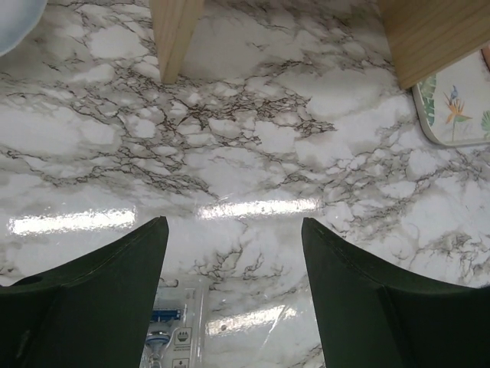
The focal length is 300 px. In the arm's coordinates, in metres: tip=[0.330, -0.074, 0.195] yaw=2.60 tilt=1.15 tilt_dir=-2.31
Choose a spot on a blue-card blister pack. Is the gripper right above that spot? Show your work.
Blue-card blister pack: at (174, 344)
Spot straight below the gripper: (172, 243)
Gap right in the image ≈ 0.006 m
Gap up in the image ≈ -0.098 m
Image right, in the arm's axes = (cos(yaw), sin(yaw)) = (cos(2.60), sin(2.60)) = (-0.857, 0.516)
Image up, in the arm's axes = (-sin(yaw), cos(yaw)) = (-0.516, -0.857)
Move = gap right × image right + gap up × image up = 0.006 × (-0.857, 0.516) + (-0.098) × (-0.516, -0.857) = (0.045, 0.087) m
New position = tip + move = (0.330, -0.074) + (0.045, 0.087) = (0.375, 0.013) m
Distance to move = √(0.045² + 0.087²) = 0.098 m
Lined up (within 0.02 m)? 0.098 ≥ 0.02, so no
